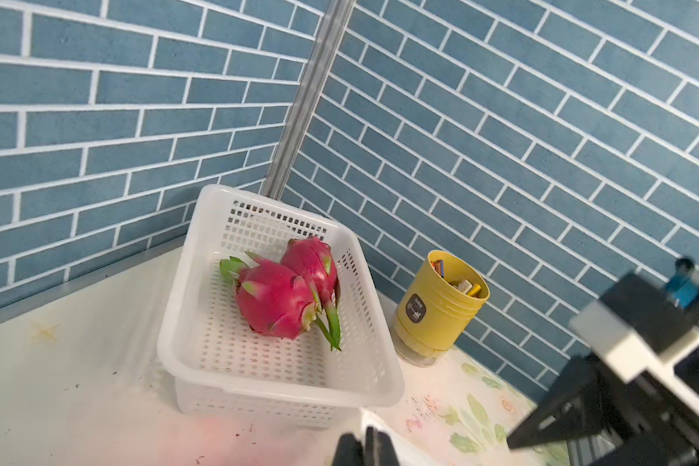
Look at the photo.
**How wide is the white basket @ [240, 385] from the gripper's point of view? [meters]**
Around 0.262 m.

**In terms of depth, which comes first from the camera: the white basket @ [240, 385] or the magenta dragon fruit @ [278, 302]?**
The white basket.

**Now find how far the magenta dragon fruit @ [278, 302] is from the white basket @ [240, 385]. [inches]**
Around 5.7 in.

